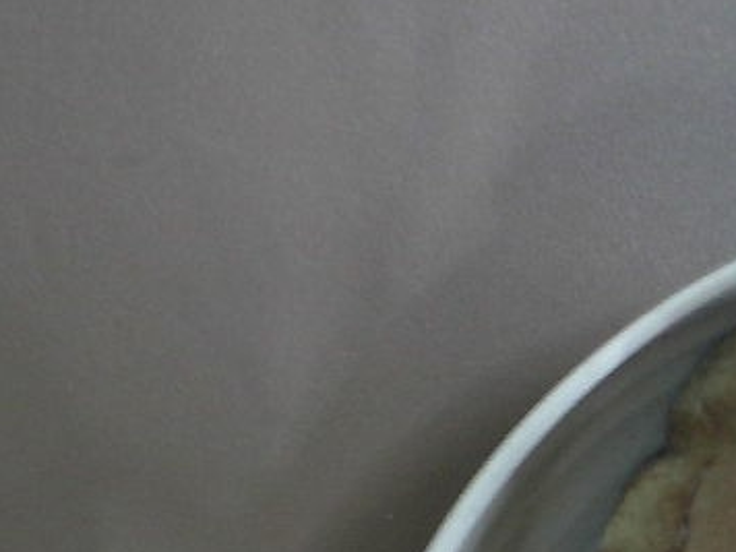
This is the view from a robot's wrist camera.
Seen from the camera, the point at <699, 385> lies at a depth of 14.9 cm.
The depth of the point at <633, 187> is 16.5 cm.
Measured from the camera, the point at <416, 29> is 15.6 cm away.
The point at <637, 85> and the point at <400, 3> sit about 4.1 cm from each other.
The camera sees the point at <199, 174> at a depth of 14.7 cm.
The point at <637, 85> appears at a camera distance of 16.5 cm.
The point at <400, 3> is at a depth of 15.6 cm.
